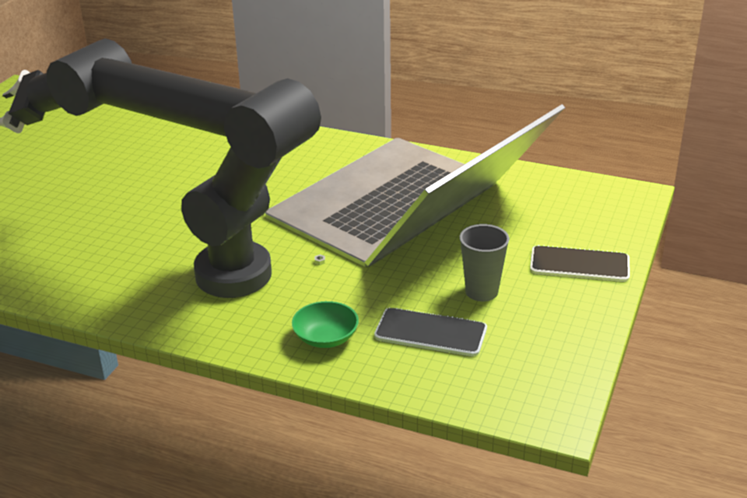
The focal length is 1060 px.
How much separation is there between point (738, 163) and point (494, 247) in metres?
1.367

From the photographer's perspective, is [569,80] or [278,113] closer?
[278,113]

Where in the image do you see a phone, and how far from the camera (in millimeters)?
(580, 263), 1659 millimeters

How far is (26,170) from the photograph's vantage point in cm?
195.3

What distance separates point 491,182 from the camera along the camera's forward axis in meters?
1.841

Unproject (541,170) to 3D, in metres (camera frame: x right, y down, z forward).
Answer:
(0.305, -0.141, 1.918)

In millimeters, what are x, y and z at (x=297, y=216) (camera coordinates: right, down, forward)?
(-127, -54, 1780)

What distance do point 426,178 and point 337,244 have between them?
0.256 metres

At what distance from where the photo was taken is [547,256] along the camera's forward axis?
1677mm

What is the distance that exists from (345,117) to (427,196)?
1658mm

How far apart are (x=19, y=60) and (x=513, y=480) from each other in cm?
233.4

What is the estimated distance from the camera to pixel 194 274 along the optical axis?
1.632 m

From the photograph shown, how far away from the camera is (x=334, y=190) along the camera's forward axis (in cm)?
185.0

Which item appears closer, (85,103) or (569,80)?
(85,103)

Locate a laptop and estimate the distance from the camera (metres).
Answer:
[390,188], 1.851 metres

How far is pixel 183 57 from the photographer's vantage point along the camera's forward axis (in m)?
4.230

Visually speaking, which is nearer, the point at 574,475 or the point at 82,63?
the point at 82,63

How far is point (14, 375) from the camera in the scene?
2.635 m

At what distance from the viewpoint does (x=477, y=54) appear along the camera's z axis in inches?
153.11
